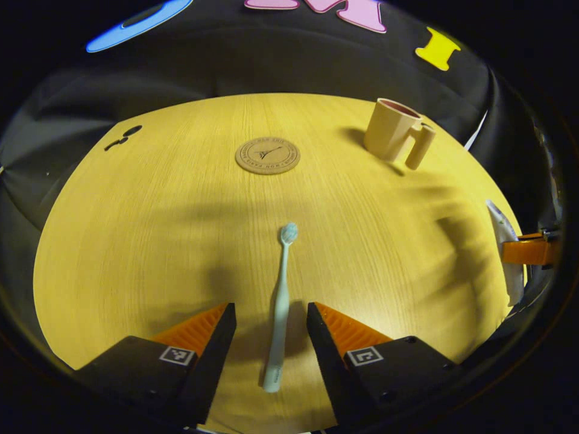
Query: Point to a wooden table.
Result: (146, 241)
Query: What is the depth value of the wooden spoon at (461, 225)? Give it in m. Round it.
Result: Wooden spoon not found
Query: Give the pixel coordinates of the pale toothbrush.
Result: (280, 301)
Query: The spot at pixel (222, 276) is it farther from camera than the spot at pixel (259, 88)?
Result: Nope
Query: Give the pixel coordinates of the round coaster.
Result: (268, 155)
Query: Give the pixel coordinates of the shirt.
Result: Shirt not found
